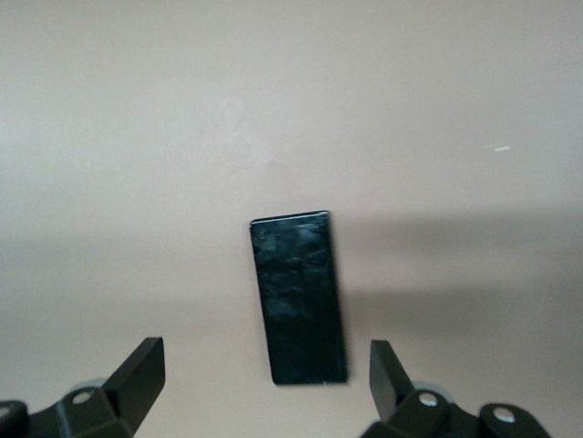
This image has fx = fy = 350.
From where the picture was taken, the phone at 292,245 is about 31.3 cm away.
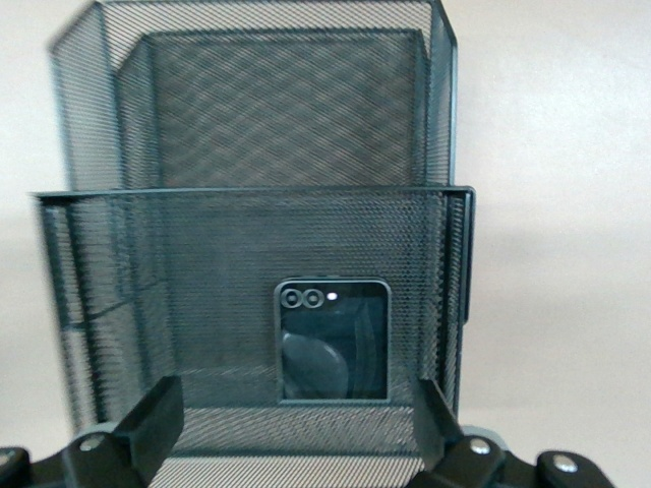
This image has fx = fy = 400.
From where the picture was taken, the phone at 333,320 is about 24.9 cm away.
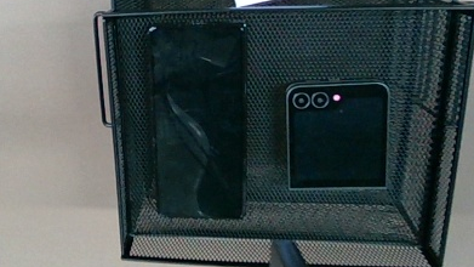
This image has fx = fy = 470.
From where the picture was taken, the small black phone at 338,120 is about 33.7 cm away.
